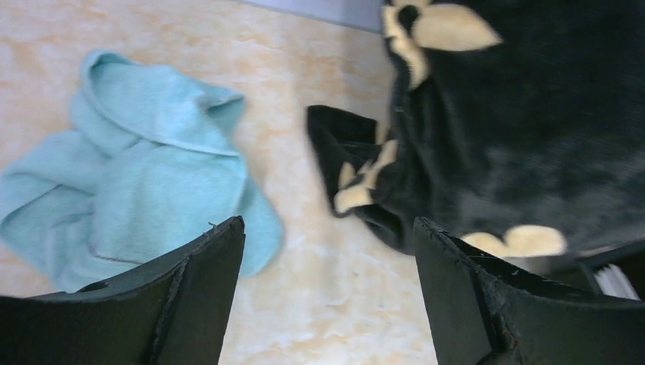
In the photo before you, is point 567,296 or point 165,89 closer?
point 567,296

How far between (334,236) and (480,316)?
0.861ft

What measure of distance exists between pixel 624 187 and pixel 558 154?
5.6cm

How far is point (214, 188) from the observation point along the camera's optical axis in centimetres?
29.1

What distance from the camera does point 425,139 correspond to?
0.871 feet

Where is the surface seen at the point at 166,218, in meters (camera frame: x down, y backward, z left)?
(0.031, -0.278, 0.137)

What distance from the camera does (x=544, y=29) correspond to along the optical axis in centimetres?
19.8

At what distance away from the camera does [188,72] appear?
0.390 m

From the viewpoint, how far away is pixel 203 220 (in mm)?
286

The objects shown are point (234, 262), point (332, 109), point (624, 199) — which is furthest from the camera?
point (332, 109)

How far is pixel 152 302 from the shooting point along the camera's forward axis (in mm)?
73

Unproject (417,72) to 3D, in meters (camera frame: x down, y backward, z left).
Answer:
(-0.087, -0.260, -0.071)

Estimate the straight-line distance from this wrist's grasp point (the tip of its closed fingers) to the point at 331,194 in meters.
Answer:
0.198

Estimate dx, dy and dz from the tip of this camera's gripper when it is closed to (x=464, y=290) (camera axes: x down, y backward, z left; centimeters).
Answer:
(1.2, 5.6, -3.9)

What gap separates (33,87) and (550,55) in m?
0.464

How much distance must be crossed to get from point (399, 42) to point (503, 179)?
0.136 meters

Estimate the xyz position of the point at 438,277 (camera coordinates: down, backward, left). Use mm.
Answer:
(34, -117, -39)

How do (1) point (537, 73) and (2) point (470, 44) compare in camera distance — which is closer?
(1) point (537, 73)

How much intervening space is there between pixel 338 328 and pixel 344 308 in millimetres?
18

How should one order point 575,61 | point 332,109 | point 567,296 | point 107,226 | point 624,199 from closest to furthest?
point 567,296 → point 575,61 → point 624,199 → point 107,226 → point 332,109

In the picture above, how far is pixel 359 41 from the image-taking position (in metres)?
0.478

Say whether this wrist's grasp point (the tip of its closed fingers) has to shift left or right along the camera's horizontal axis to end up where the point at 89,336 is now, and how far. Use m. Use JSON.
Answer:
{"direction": "left", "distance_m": 0.040}

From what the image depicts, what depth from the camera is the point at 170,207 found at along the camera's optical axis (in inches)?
11.00

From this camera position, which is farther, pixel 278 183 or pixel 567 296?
pixel 278 183

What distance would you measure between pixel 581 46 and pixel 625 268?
26.1cm

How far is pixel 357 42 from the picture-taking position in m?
0.477

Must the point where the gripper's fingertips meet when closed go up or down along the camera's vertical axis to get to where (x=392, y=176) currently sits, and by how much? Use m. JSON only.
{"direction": "up", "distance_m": 0.025}
